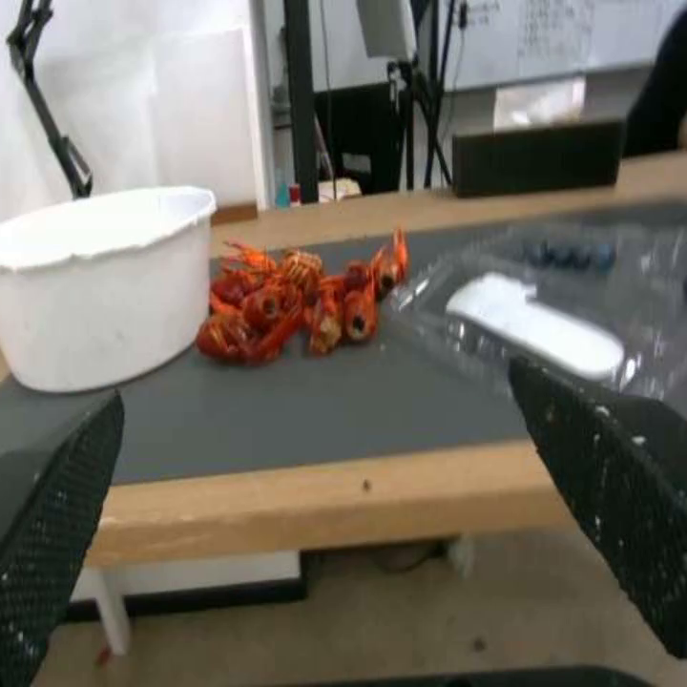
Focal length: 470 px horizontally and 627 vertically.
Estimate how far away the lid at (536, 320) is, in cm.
31.7
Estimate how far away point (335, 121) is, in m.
2.69
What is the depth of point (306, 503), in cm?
24.9
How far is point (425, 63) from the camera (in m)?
1.99
